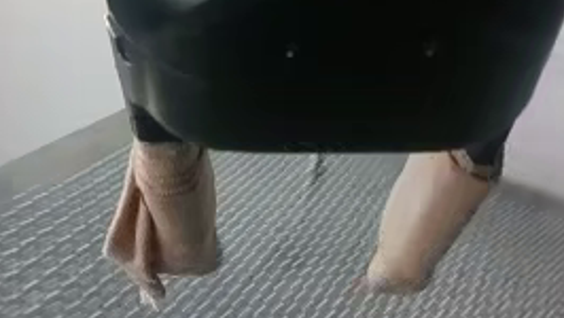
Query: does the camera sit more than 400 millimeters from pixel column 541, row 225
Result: yes
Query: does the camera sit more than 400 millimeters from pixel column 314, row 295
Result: yes
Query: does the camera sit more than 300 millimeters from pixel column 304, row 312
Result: yes
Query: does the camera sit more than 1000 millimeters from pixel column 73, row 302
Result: no
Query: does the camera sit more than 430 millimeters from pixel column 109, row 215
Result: yes
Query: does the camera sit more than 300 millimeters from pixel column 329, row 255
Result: yes
